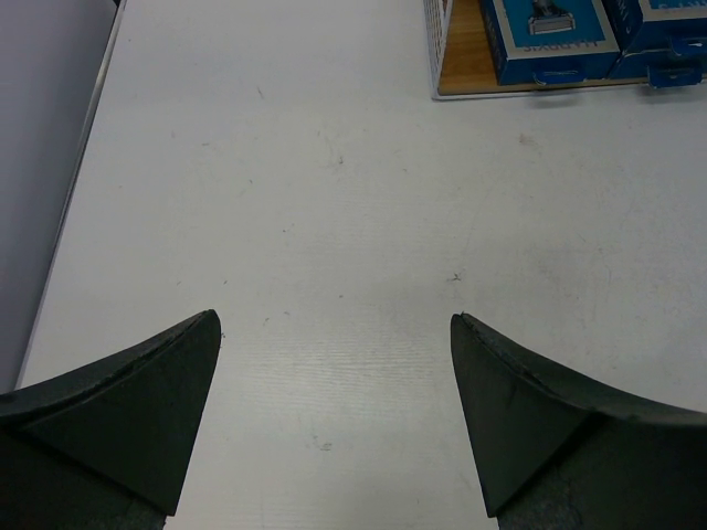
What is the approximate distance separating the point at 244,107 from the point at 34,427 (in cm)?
47.6

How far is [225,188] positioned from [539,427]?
422 millimetres

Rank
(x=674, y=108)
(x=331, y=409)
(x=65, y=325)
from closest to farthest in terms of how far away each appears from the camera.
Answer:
(x=331, y=409)
(x=65, y=325)
(x=674, y=108)

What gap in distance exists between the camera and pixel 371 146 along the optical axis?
0.46 meters

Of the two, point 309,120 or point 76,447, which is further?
point 309,120

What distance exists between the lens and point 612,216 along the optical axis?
0.41m

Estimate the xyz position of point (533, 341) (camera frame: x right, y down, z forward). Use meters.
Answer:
(0.159, 0.063, 0.378)

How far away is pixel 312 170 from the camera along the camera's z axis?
1.484ft

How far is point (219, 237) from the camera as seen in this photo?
0.43 m

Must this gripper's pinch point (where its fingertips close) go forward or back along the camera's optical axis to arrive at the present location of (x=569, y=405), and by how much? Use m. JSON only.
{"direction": "back", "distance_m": 0.078}

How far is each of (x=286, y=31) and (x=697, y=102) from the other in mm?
460

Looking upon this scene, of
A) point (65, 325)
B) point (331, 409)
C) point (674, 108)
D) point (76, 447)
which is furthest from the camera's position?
point (674, 108)

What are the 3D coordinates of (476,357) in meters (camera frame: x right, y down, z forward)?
(0.035, 0.024, 0.120)

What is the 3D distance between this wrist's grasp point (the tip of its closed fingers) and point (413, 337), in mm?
248

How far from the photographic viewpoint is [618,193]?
420 millimetres

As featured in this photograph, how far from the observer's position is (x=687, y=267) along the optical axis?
0.39 m

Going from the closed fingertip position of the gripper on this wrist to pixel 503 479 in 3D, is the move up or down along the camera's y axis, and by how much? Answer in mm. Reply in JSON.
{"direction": "down", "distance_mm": 31}

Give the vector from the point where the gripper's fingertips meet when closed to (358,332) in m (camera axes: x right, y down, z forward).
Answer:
(0.012, 0.039, 0.242)

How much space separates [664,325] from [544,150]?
198 mm

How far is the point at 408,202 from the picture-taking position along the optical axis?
0.43 meters

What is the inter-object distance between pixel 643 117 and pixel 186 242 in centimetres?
48.8

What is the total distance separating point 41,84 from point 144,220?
0.21m

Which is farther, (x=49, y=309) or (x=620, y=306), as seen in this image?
(x=49, y=309)

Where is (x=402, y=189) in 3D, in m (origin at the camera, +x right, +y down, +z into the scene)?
(0.052, -0.081, 0.438)

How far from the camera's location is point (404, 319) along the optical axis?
15.45 inches

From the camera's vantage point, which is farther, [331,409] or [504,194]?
[504,194]

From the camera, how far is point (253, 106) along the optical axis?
48.5 cm
